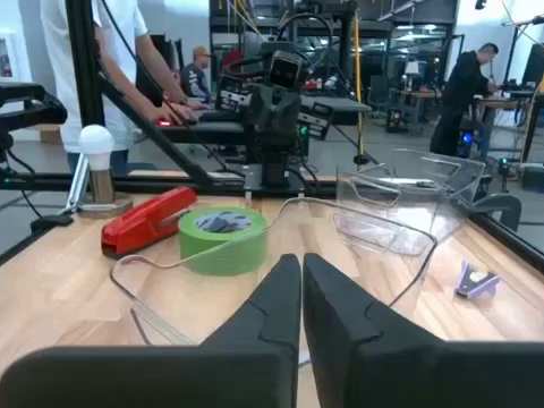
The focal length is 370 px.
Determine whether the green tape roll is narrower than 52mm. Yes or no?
no
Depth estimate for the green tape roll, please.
503mm
